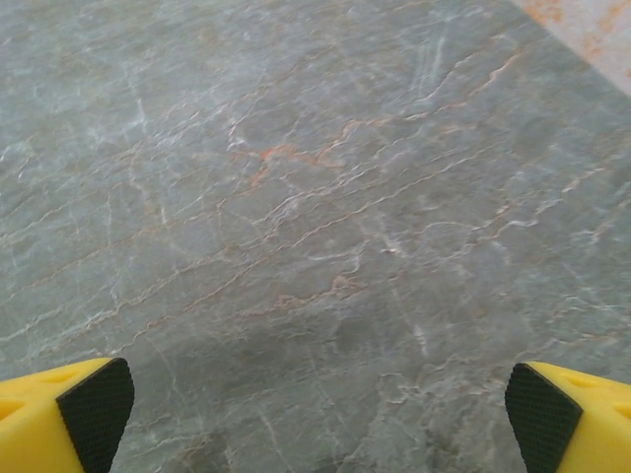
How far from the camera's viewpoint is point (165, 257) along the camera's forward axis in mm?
167

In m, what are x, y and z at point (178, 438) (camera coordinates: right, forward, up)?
(-0.047, 0.127, -0.068)

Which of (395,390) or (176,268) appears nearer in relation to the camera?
(395,390)

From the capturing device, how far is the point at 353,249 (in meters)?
0.167

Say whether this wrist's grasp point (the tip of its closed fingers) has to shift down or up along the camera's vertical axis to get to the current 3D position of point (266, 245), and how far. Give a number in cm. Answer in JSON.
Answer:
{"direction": "up", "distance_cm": 3.0}

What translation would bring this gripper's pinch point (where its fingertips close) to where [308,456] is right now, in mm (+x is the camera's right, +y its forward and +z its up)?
(-4, 30, -37)

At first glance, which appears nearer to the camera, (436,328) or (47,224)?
(436,328)

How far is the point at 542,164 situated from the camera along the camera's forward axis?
0.193 meters

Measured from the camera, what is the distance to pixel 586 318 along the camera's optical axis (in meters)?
0.147

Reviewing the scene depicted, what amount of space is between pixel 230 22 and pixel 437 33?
0.490ft

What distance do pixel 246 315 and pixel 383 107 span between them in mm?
141

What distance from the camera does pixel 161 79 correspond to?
0.798ft

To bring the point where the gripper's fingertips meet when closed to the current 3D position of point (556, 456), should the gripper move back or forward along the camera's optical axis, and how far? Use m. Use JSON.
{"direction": "back", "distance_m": 0.017}

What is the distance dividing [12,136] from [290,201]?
169 mm

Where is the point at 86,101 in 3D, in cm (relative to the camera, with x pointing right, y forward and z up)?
(-14.3, 23.3, 8.1)

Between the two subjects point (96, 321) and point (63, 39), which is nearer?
point (96, 321)

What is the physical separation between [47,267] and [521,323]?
0.197 meters

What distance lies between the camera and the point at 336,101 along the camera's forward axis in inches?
8.89

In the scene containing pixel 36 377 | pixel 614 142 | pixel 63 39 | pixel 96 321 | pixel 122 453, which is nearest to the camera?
pixel 36 377

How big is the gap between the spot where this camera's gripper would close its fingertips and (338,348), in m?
0.051

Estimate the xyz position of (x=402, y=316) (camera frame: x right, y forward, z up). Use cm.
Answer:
(3.2, 14.9, -3.2)

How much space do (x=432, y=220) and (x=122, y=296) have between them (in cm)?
13.7

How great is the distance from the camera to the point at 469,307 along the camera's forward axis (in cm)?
15.0

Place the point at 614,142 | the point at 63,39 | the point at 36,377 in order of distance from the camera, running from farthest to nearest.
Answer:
the point at 63,39 → the point at 614,142 → the point at 36,377

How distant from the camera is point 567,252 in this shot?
0.163 meters

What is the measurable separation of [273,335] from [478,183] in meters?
0.121

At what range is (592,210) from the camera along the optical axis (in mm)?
176
